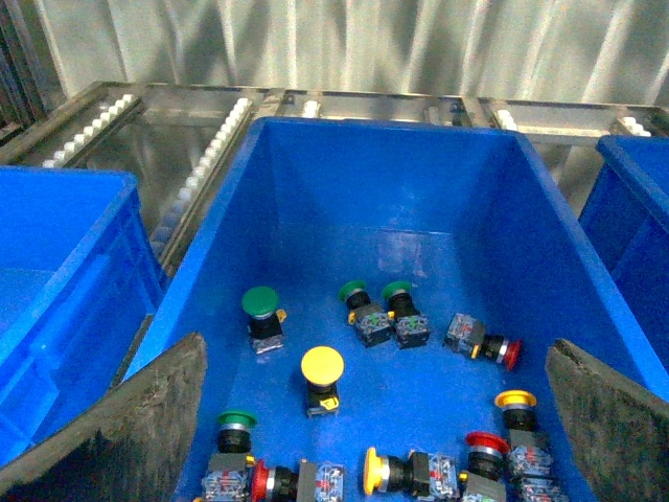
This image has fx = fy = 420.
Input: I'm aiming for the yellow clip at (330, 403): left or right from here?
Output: Left
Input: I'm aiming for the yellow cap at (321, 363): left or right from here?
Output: Left
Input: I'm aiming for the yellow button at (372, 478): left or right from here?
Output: Right
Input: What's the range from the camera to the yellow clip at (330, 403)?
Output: 406 mm
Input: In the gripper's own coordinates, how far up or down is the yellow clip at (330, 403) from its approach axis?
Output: 257 mm down
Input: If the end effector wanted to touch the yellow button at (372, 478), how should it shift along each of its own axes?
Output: 25 mm right; 275 mm down; 137 mm forward
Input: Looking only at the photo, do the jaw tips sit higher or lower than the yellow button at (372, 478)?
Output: Higher
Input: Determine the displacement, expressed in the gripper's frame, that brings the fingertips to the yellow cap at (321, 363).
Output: 20 mm left; 213 mm down; 213 mm forward
